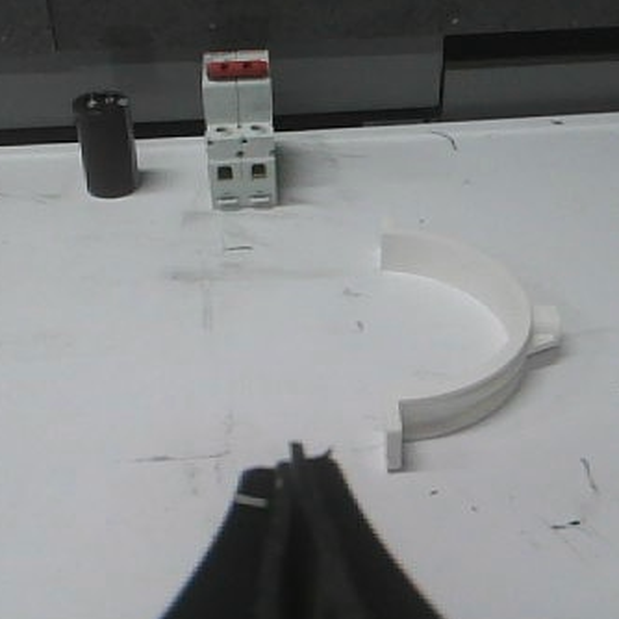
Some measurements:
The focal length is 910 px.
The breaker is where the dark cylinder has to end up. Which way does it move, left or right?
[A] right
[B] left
[A]
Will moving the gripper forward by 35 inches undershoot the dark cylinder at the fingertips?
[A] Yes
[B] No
[B]
